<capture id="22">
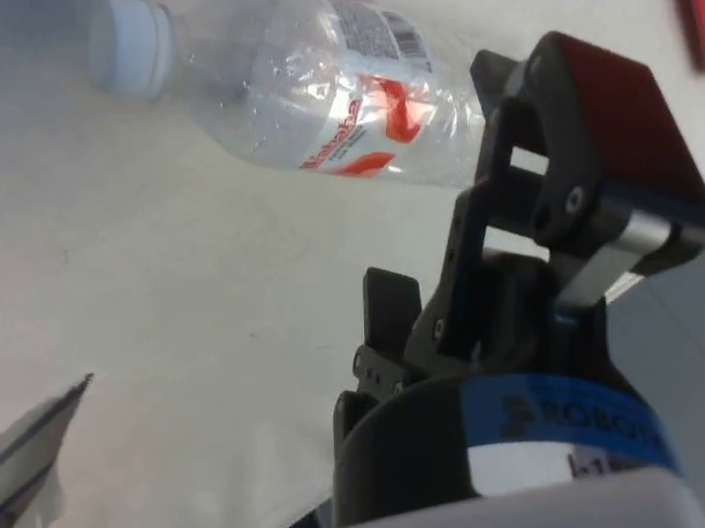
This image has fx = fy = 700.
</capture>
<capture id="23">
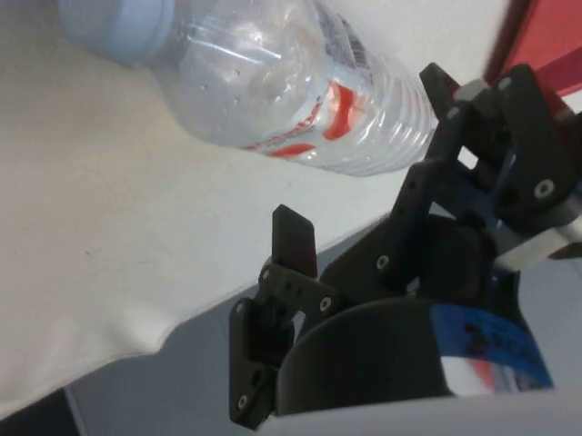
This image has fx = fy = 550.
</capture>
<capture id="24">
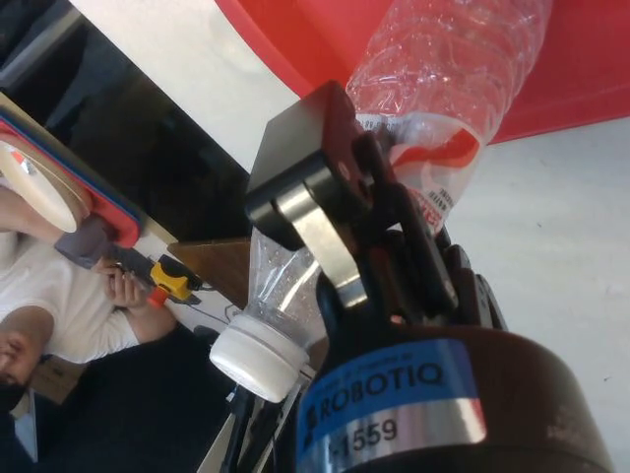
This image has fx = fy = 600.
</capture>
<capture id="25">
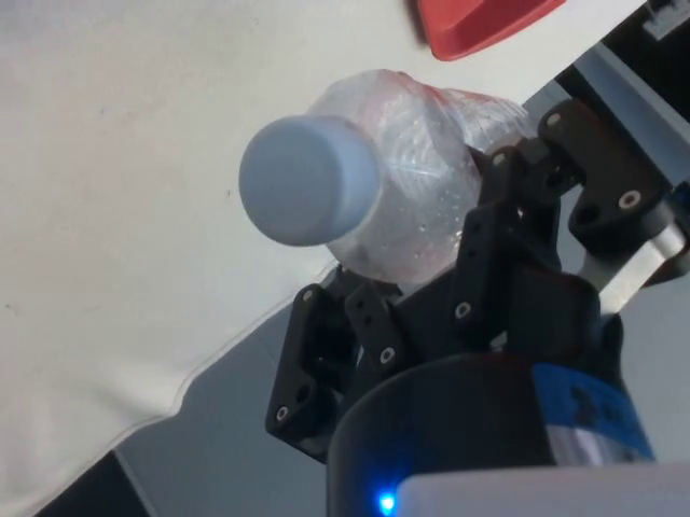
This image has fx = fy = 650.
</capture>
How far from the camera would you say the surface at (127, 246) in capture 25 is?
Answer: Its depth is about 45.6 centimetres.
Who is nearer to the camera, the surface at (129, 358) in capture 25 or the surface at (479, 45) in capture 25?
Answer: The surface at (479, 45) in capture 25, by the look of it.
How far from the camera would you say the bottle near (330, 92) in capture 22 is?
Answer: It's about 25.5 centimetres away.
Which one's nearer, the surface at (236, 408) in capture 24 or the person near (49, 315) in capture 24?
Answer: That would be the surface at (236, 408) in capture 24.
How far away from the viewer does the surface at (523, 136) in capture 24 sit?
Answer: Close to 36.6 centimetres.
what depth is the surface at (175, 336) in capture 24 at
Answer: Its depth is about 219.1 centimetres.
